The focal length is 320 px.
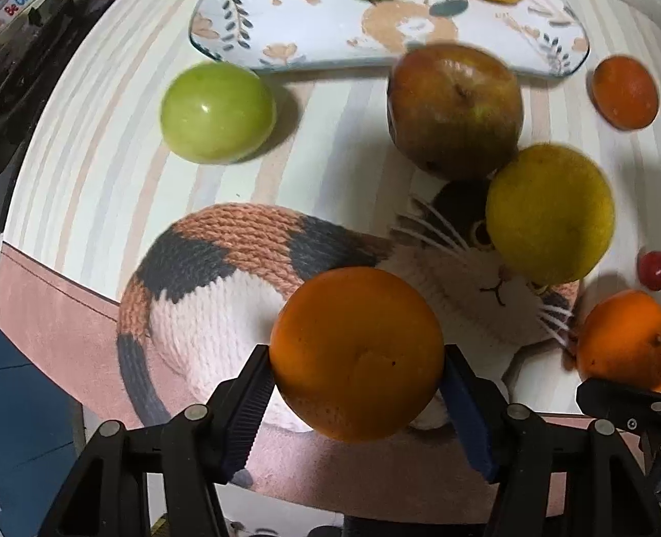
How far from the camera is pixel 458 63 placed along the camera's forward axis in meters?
0.097

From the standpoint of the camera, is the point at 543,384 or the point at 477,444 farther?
the point at 543,384

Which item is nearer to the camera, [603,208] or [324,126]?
[603,208]

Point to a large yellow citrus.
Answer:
(549, 213)

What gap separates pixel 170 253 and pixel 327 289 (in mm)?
109

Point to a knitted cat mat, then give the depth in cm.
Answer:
[229, 277], 15.8 cm

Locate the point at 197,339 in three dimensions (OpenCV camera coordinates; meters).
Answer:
(-0.072, 0.038, 0.157)

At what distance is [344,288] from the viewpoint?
0.102m

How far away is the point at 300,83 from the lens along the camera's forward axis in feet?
0.538

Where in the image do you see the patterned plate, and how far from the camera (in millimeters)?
(300, 31), 160 millimeters

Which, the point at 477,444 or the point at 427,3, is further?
the point at 427,3

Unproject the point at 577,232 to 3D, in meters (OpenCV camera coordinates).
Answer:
(0.089, -0.013, 0.089)

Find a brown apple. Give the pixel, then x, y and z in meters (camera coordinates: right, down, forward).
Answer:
(455, 110), at (0.045, -0.058, 0.099)

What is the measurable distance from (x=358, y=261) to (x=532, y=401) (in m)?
0.123

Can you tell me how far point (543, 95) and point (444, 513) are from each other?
269 millimetres

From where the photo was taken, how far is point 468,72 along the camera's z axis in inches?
3.79

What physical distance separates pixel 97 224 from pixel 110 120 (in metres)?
0.084

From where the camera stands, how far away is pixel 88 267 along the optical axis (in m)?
0.170

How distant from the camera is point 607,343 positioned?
0.097m

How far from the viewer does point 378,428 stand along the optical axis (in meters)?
0.091

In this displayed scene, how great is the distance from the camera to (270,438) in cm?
14.8
